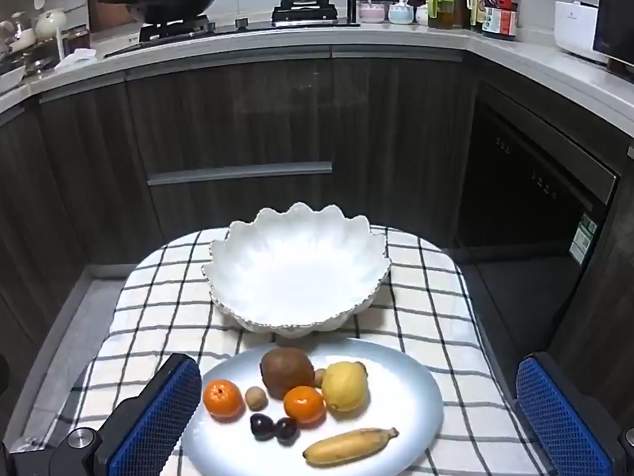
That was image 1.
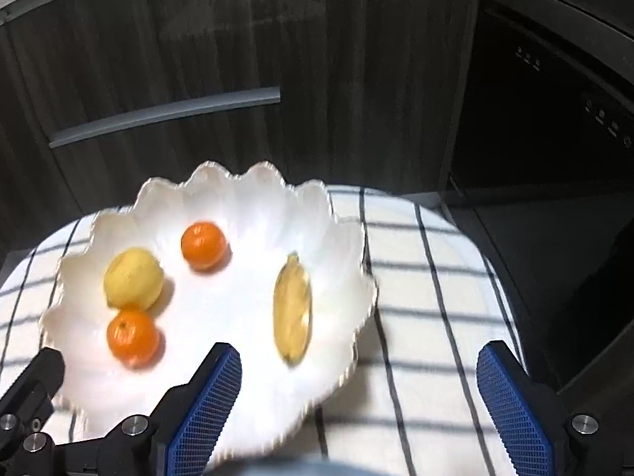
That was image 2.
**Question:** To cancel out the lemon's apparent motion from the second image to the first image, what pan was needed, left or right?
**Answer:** right

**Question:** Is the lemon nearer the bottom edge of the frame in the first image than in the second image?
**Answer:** yes

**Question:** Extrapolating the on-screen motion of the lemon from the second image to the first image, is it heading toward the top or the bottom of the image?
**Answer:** the bottom

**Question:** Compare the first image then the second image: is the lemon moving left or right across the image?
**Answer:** left

